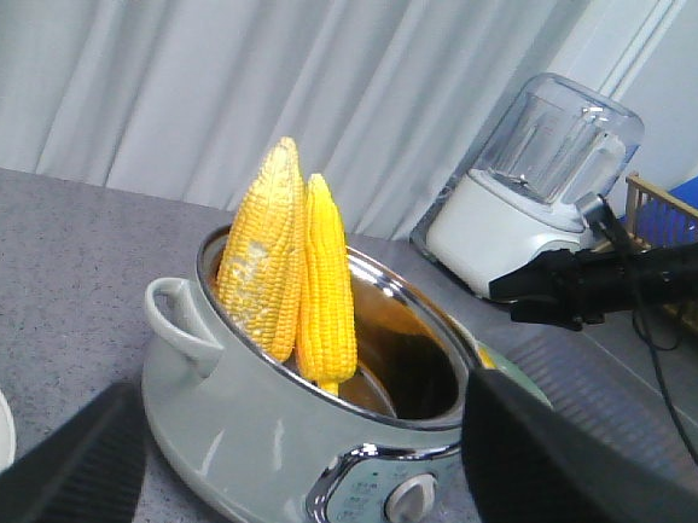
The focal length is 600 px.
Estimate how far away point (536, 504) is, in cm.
9.0
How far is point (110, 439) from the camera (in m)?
0.100
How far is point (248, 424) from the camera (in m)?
0.361
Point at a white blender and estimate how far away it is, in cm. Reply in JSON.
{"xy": [563, 144], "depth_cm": 97.1}
